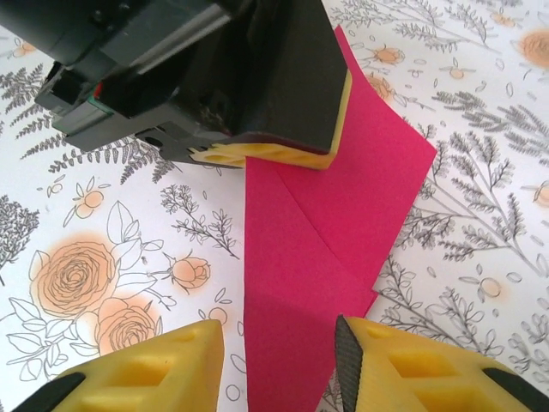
measured fingertip distance to the paper near 343,215 - 89 mm
